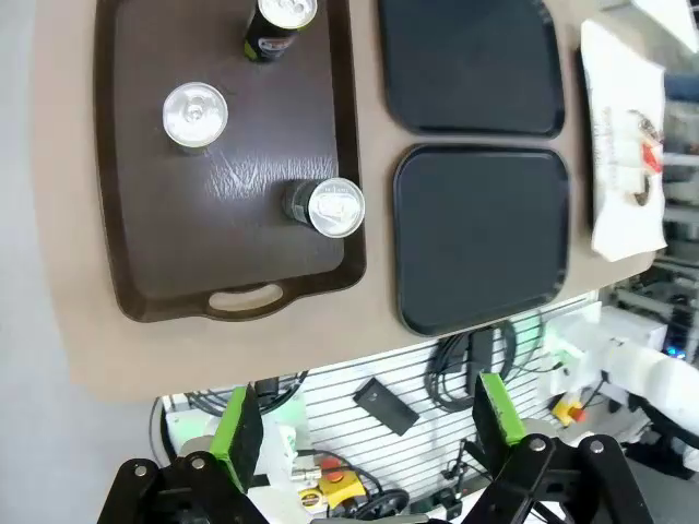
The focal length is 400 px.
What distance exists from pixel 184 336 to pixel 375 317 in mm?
244

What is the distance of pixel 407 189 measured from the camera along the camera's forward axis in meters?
0.493

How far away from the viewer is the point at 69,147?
1.111 ft

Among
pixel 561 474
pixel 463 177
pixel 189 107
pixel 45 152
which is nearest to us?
pixel 561 474

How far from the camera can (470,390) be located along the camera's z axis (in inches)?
32.04

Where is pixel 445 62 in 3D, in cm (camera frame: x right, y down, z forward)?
(12.8, -27.5, 47.3)

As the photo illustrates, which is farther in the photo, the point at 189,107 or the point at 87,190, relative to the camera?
the point at 87,190

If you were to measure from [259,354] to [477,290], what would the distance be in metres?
0.326

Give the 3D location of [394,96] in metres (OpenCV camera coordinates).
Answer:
(0.056, -0.212, 0.459)

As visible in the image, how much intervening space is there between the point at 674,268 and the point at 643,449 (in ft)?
5.510

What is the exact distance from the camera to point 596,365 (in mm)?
803

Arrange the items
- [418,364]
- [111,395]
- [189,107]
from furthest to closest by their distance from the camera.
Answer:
1. [418,364]
2. [111,395]
3. [189,107]

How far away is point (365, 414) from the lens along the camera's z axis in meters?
0.740

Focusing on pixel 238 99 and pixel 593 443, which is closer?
pixel 593 443

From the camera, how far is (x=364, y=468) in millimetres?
778

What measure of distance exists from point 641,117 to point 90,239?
0.943 metres

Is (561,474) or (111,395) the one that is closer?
(561,474)

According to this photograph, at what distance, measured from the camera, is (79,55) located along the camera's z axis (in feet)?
1.033

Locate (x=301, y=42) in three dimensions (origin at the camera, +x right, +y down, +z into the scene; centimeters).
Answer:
(-5.4, -25.8, 40.1)

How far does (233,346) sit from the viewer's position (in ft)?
1.506

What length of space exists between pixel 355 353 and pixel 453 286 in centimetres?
16.9

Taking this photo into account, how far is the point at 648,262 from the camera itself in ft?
2.485

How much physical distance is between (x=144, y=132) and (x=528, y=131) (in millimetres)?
528
